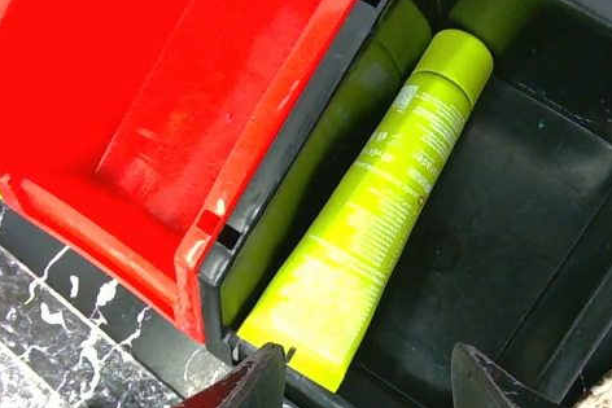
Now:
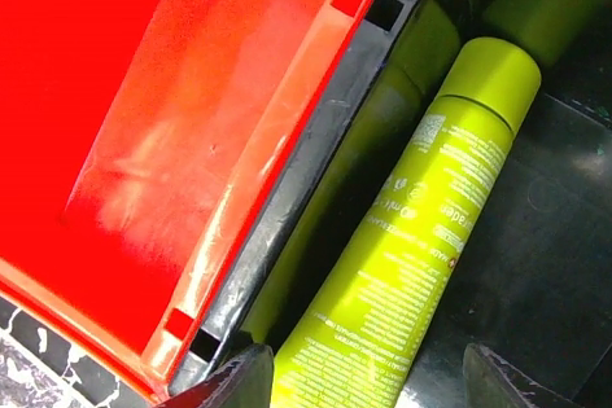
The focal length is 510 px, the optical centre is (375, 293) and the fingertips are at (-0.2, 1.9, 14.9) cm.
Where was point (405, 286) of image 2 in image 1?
[383, 215]
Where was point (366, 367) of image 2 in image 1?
[351, 279]
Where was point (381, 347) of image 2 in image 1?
[364, 263]
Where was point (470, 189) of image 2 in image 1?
[436, 142]
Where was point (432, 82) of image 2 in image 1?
[408, 63]
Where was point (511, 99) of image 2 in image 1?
[469, 76]
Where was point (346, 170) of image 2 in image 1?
[339, 126]
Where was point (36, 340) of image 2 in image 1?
[68, 286]
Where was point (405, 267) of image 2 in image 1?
[384, 199]
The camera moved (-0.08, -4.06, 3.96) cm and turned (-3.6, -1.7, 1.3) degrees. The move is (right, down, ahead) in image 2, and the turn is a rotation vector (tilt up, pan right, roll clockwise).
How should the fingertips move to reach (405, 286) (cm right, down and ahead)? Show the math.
In image 1: (383, 215)
Lens distortion: small
Without the rotation = (383, 215) rotated by (3.6, 1.7, -1.3) degrees = (396, 181)
Parallax in y = 181 - 286 = -105 px
Pixels from centre = 181 - 293 = -112 px
Depth = (focal length · move down - pixels from centre · move ahead) / parallax = (510 · (-4.06) - (-112) · 3.96) / (-105) = (-2070.6 - (-443.52)) / (-105) = -1627.08 / (-105) = 15.5 cm
Right of the camera = (x - centre x) · depth / focal length = (405 - 375) · 15.5 / 510 = 0.9 cm
Down from the camera = (y - centre y) · depth / focal length = (286 - 293) · 15.5 / 510 = -0.2 cm
Offset = (right, down, depth) - fingertips = (0.9, -0.2, 15.5) - (-0.2, 1.9, 14.9) = (1.1, -2.1, 0.6) cm
Between the fingers? no
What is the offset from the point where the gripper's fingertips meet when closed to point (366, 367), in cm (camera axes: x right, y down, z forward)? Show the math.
In image 1: (351, 279)
Lens distortion: small
Without the rotation = (351, 279) rotated by (3.6, 1.7, -1.3) degrees = (365, 247)
Parallax in y = 247 - 367 = -120 px
Pixels from centre = 247 - 293 = -46 px
Depth = (focal length · move down - pixels from centre · move ahead) / parallax = (510 · (-4.06) - (-46) · 3.96) / (-120) = (-2070.6 - (-182.16)) / (-120) = -1888.44 / (-120) = 15.7 cm
Right of the camera = (x - centre x) · depth / focal length = (366 - 375) · 15.7 / 510 = -0.3 cm
Down from the camera = (y - centre y) · depth / focal length = (367 - 293) · 15.7 / 510 = 2.3 cm
Offset = (right, down, depth) - fingertips = (-0.3, 2.3, 15.7) - (-0.2, 1.9, 14.9) = (-0.1, 0.4, 0.8) cm
Between the fingers? yes
